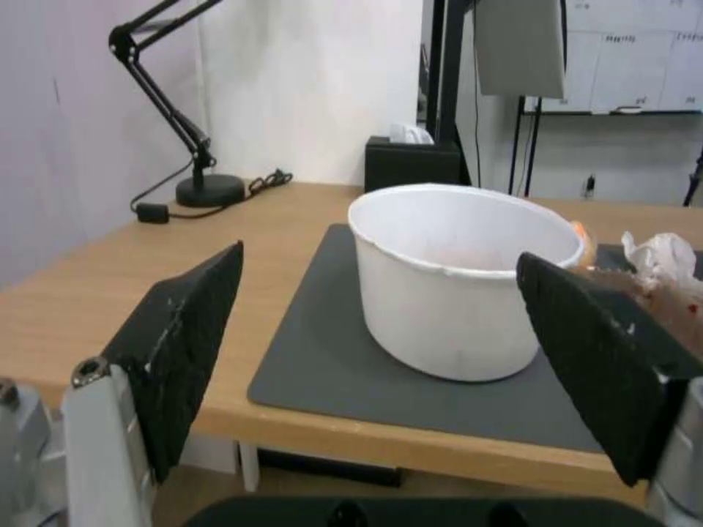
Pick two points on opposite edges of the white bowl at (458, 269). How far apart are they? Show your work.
True span ≈ 21.6 cm
Endpoints: (440, 376), (473, 188)
Span in pixels = √((473 − 440)² + (376 − 188)²) = 191 px
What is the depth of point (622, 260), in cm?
54.1
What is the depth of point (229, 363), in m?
0.354
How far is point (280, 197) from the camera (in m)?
0.805
